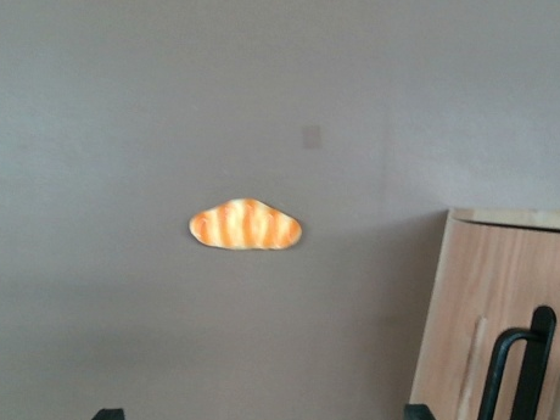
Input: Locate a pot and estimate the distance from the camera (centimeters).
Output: not in the image
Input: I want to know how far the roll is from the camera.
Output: 57.4 centimeters
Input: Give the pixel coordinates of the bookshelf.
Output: not in the image
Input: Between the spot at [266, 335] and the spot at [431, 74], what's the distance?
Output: 39.8 centimeters
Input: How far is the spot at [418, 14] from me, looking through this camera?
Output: 60.5 centimeters
